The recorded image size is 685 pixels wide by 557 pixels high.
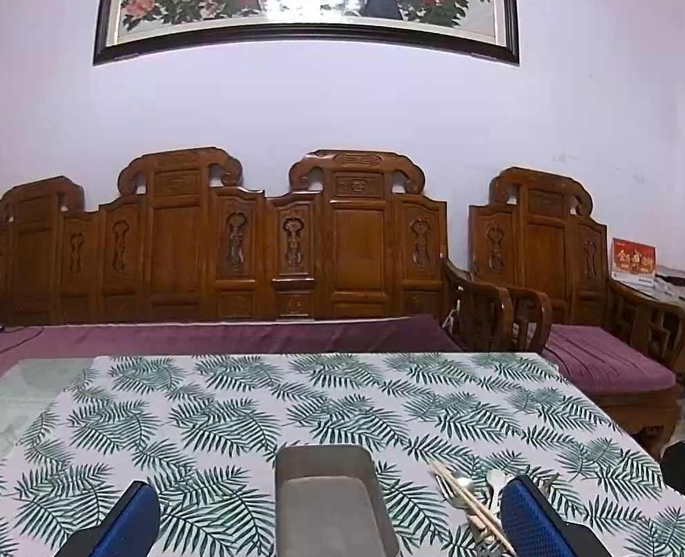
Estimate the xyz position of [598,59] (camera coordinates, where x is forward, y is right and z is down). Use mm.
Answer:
(1606, 1241, -1160)

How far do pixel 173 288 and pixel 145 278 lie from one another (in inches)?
5.13

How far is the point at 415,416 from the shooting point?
703 mm

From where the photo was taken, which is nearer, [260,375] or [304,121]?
[260,375]

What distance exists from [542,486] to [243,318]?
4.183 ft

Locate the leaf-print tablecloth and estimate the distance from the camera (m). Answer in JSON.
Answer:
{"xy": [222, 440], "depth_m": 0.610}

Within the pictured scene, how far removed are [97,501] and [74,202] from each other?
1.533 meters

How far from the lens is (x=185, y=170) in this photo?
62.20 inches

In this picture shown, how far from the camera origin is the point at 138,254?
156.3cm

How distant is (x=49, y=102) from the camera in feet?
4.879

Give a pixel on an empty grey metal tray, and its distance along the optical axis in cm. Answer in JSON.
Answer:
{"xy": [332, 522], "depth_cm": 44.1}

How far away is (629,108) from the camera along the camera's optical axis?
1644 mm

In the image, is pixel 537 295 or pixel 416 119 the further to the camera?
pixel 416 119

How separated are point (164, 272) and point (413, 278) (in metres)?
0.974

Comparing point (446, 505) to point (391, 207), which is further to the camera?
point (391, 207)

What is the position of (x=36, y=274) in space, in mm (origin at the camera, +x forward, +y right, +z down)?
(1519, -1343, -91)

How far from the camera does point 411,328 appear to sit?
1484mm

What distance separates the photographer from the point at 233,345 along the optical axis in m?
1.311

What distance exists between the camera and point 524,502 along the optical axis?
93mm
